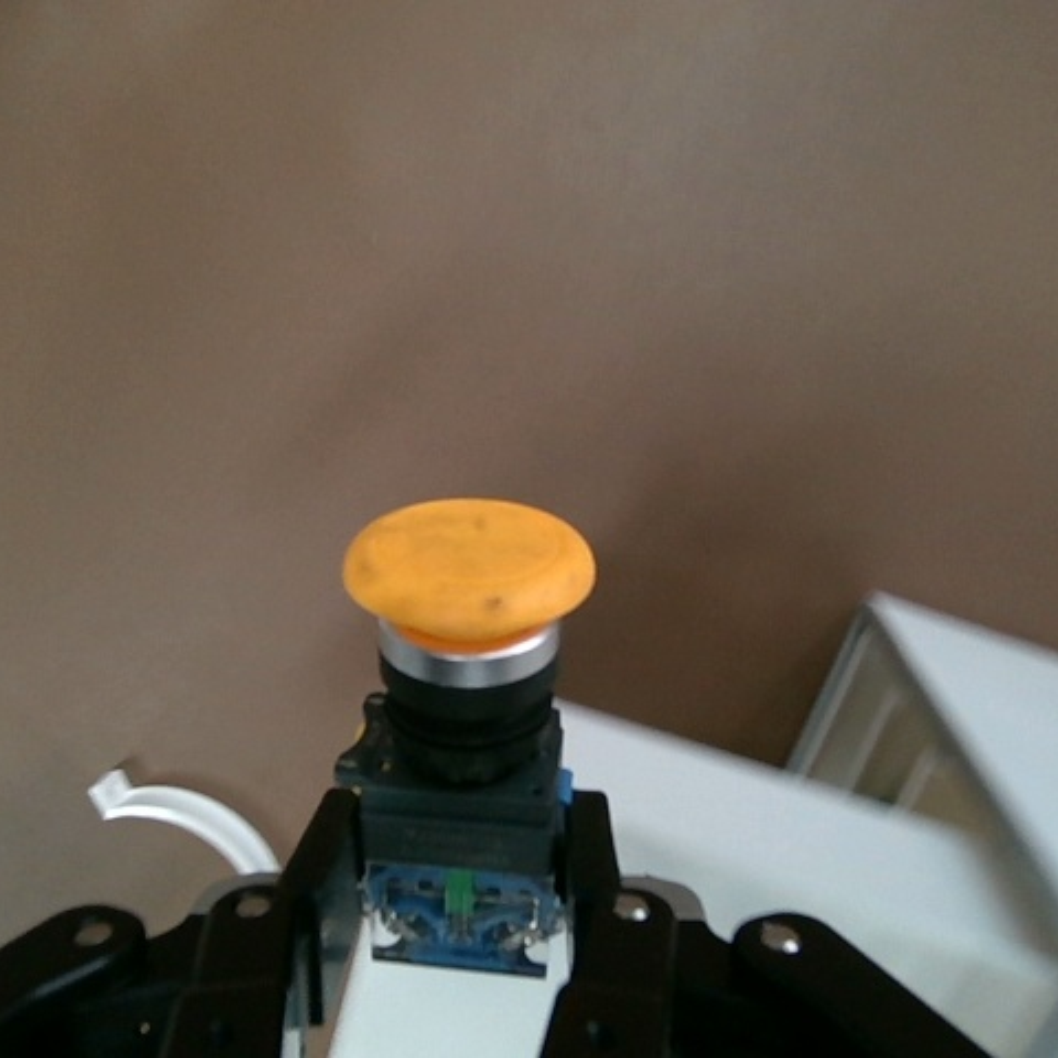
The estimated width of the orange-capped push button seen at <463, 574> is 4 cm.
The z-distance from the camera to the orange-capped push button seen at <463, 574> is 13 cm.
